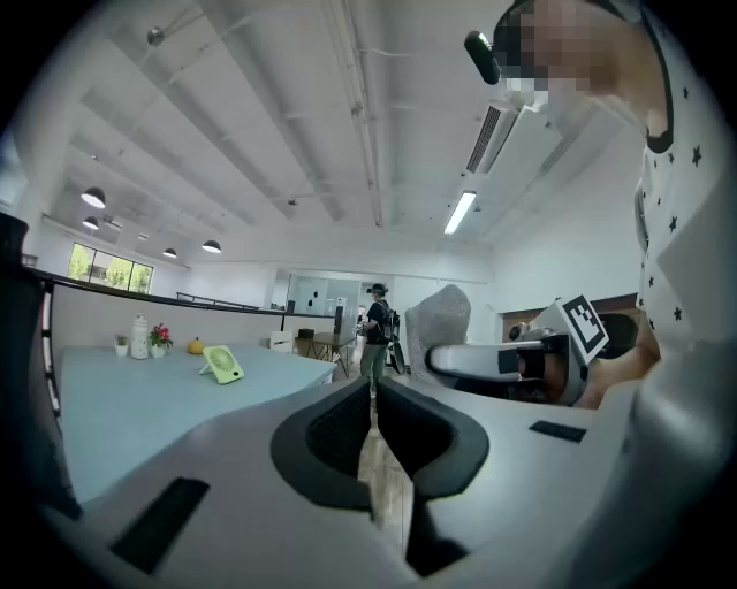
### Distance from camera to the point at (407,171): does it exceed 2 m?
Yes.

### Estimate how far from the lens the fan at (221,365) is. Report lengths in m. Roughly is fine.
0.5 m.

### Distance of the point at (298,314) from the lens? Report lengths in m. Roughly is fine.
2.1 m.

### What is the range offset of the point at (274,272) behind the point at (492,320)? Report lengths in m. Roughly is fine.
1.2 m.

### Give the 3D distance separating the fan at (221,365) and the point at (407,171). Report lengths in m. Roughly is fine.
3.4 m.

